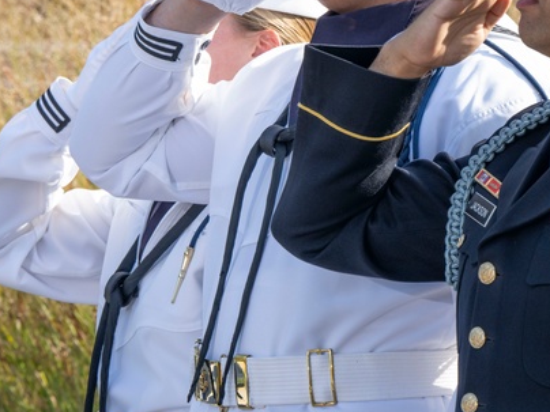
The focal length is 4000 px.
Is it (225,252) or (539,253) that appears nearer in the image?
(539,253)

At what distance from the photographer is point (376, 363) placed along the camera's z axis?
546 cm

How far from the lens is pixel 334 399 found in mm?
5419

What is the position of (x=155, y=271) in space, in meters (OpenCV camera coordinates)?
(-0.20, 0.11, 6.57)

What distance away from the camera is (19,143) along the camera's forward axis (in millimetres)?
7002

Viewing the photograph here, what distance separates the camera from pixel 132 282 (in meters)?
6.58

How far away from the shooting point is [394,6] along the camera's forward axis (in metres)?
5.64

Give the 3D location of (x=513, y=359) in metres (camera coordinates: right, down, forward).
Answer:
(0.26, 0.17, 4.40)

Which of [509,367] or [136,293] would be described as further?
[136,293]

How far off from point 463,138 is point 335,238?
326 mm

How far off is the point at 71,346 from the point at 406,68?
4.31 m

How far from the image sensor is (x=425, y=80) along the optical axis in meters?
5.10

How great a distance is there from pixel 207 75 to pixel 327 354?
4.06 feet

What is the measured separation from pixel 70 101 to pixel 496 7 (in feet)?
6.08

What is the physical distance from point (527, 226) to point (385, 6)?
3.92ft

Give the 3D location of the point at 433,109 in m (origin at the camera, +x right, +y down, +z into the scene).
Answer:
(0.22, -0.13, 5.51)

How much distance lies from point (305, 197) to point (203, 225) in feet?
4.59

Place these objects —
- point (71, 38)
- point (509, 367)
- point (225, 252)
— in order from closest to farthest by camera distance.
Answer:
1. point (509, 367)
2. point (225, 252)
3. point (71, 38)

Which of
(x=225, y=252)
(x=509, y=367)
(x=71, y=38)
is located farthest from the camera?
(x=71, y=38)

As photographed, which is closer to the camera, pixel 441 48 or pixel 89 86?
pixel 441 48

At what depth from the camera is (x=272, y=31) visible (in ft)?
22.2

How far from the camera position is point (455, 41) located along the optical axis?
505 cm

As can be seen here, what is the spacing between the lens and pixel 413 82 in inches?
198
